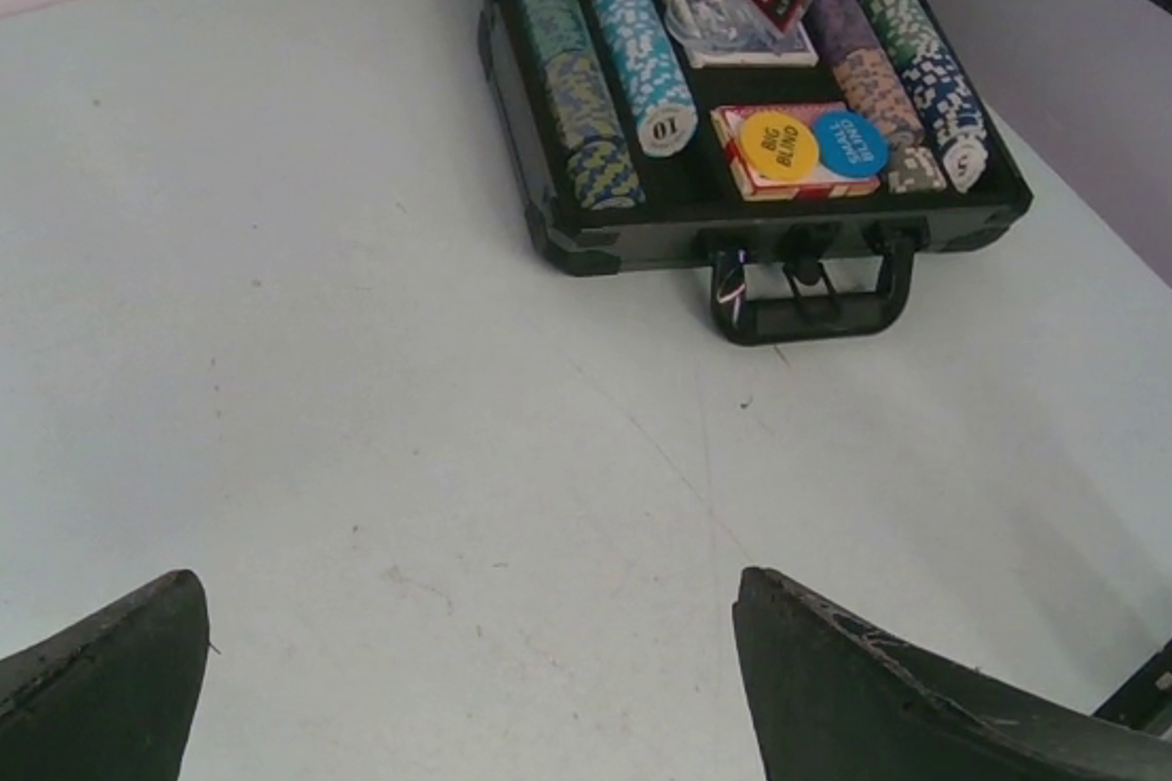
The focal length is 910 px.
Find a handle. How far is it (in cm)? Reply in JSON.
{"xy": [807, 318], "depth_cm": 55.3}
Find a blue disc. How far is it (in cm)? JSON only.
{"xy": [857, 151], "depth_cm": 55.7}
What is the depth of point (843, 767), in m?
0.10
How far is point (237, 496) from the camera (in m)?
0.46
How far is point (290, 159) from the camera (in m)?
0.56
